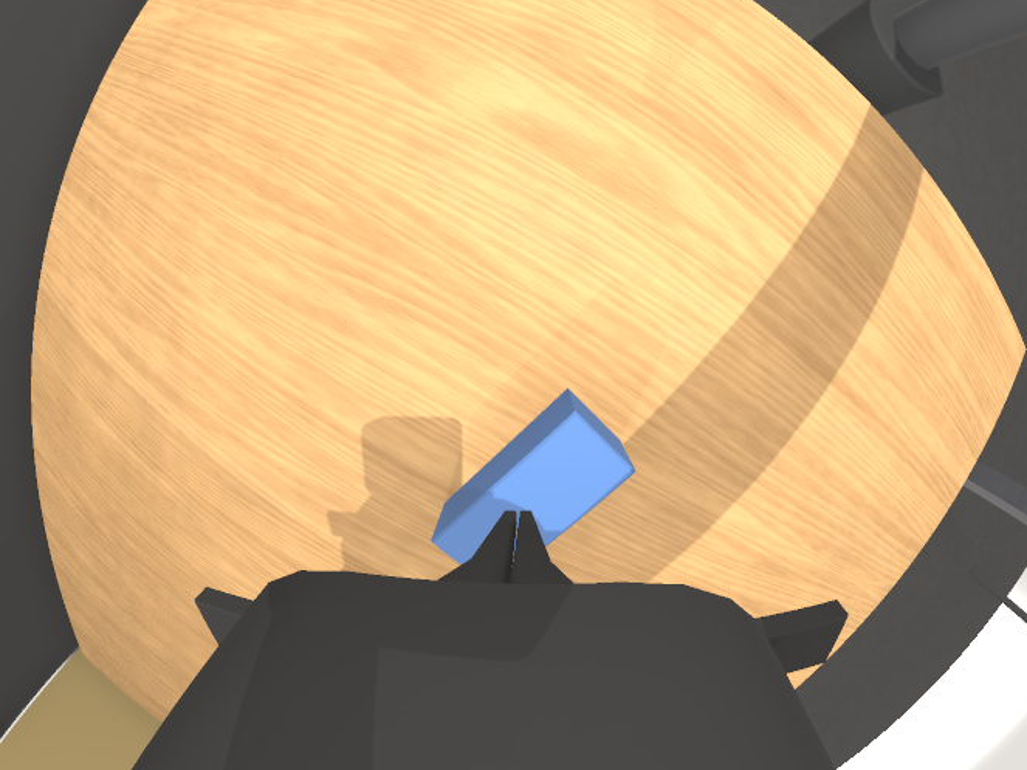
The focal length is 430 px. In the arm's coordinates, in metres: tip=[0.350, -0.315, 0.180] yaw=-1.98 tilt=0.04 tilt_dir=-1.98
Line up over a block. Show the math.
Block: pixel (538, 479)
Where the gripper would land: (525, 405)
Gap right in the image ≈ 0.006 m
Gap up in the image ≈ -0.024 m
Image right, in the arm's axes = (cos(yaw), sin(yaw)) = (cos(-1.98), sin(-1.98)) = (-0.398, -0.917)
Image up, in the arm's axes = (-sin(yaw), cos(yaw)) = (0.917, -0.398)
Move = gap right × image right + gap up × image up = 0.006 × (-0.398, -0.917) + (-0.024) × (0.917, -0.398) = (-0.024, 0.004) m
Goal = tip + move = (0.350, -0.315) + (-0.024, 0.004) = (0.326, -0.311) m
Distance to move = √((-0.024)² + 0.004²) = 0.024 m
Lined up before moving (within 0.02 m)? 0.024 ≥ 0.02, so no
